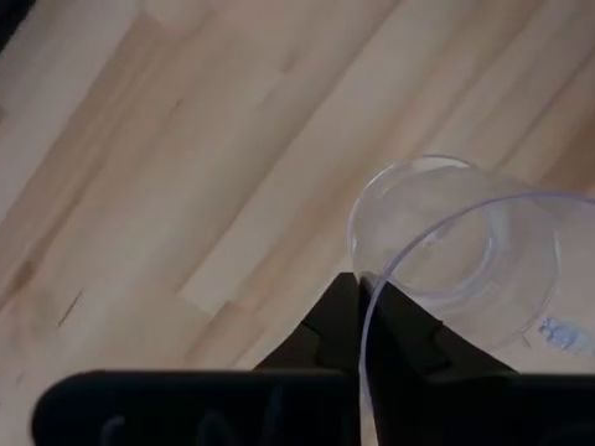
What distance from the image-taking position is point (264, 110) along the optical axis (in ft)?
0.665

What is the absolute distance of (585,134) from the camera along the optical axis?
0.676 ft

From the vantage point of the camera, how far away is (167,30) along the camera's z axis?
0.197 meters

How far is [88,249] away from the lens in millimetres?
212

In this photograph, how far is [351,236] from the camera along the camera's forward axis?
8.38 inches

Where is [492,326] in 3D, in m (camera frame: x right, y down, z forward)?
(0.100, 0.053, 0.199)

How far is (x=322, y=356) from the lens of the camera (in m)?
0.063

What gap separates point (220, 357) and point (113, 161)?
4.57 inches

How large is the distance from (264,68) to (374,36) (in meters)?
0.057

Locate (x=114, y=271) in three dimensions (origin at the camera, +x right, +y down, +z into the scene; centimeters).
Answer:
(-9.4, 2.5, 21.4)

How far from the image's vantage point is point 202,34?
0.646ft

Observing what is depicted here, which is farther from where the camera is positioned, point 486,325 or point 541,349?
point 541,349

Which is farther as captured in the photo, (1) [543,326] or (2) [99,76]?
(1) [543,326]

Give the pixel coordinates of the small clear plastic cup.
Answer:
(510, 273)

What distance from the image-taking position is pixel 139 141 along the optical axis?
20.4 centimetres

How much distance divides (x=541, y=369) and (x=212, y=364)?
192mm

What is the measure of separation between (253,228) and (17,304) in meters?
0.128
